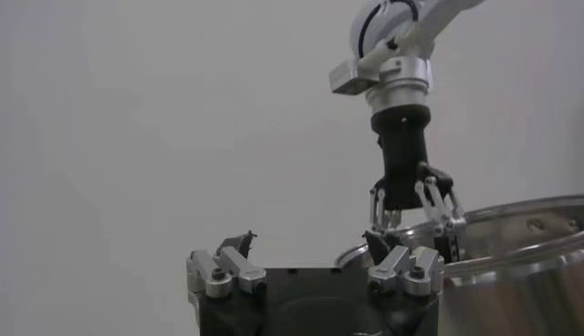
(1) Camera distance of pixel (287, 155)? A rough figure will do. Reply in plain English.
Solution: 585mm.
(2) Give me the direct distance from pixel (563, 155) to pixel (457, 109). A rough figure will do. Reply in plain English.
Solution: I'd say 291mm.
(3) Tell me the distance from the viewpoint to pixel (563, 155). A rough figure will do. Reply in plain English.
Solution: About 707mm from the camera.
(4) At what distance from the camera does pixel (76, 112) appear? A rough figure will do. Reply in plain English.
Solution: Roughly 529mm.
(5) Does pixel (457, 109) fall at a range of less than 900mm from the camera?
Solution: Yes.
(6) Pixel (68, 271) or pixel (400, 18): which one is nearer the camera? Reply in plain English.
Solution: The closer one is pixel (400, 18).
